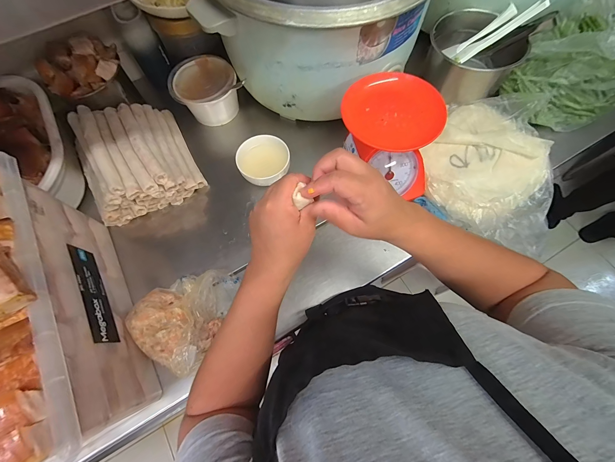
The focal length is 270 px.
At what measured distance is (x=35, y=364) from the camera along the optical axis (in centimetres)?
27.1

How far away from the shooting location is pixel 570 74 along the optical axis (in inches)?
21.67

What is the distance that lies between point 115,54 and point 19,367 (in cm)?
59.4

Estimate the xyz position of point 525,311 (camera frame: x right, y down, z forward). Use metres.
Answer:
(0.213, 0.078, 0.263)

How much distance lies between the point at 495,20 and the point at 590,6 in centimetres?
18.2

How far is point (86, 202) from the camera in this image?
0.571 meters

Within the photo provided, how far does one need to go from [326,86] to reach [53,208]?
1.631ft

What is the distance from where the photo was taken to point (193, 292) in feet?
1.538

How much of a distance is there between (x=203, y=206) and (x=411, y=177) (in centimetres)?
45.0

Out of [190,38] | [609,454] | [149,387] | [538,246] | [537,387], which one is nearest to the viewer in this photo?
[609,454]

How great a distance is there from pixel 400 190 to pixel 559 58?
1.473ft

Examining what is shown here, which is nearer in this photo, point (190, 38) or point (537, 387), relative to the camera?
point (537, 387)

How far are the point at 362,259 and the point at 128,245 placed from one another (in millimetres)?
487

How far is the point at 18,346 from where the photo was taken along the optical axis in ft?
0.878

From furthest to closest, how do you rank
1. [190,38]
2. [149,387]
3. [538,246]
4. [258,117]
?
1. [258,117]
2. [190,38]
3. [538,246]
4. [149,387]

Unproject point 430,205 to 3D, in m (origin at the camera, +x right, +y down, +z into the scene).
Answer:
(0.238, -0.049, 0.520)

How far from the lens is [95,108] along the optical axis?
0.560 meters

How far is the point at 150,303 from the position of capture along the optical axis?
434 millimetres

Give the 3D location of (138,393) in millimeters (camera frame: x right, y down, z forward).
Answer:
(-244, 235, 389)

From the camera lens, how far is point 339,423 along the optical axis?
7.44 inches

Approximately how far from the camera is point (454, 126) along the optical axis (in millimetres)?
559

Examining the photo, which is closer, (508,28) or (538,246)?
(538,246)
